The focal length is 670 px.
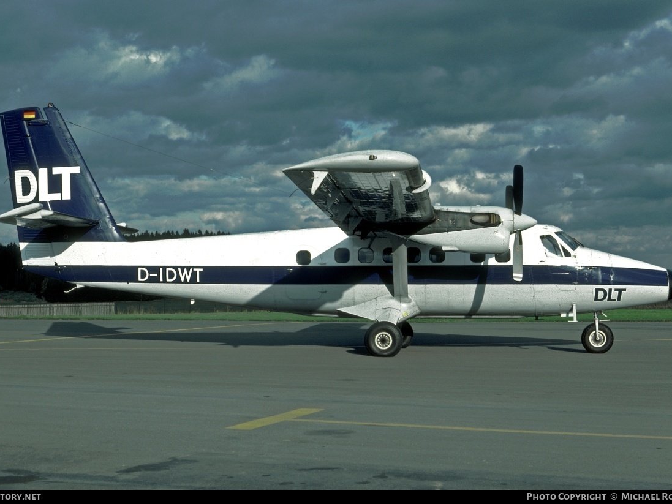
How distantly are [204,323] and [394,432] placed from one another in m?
26.9

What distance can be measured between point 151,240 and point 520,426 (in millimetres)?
13157

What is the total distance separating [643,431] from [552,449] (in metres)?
1.66

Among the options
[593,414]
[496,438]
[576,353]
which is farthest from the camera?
[576,353]

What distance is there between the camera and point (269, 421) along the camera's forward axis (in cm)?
861

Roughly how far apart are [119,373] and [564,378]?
863cm

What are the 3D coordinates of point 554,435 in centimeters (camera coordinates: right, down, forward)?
(247, 208, 763)

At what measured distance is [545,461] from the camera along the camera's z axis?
21.1 ft

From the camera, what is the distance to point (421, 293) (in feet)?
57.5

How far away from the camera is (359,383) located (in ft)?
39.8

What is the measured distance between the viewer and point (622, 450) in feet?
22.6

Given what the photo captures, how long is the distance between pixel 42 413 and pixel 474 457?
5.90 metres

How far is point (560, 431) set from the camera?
7.88 m

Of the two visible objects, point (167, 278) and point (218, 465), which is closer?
point (218, 465)

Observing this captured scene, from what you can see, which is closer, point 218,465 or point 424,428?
point 218,465

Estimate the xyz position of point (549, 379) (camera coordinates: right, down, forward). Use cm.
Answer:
(392, 235, 1238)

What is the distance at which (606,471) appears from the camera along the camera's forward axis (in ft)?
19.9

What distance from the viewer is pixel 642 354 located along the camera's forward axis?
673 inches

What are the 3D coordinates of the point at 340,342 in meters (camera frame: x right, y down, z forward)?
(0.13, 2.81, 21.00)

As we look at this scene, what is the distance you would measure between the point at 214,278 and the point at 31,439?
11.1 meters

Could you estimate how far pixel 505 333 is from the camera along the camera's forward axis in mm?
24406

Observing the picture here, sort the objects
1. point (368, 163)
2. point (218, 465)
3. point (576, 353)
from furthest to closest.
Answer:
point (576, 353) > point (368, 163) > point (218, 465)
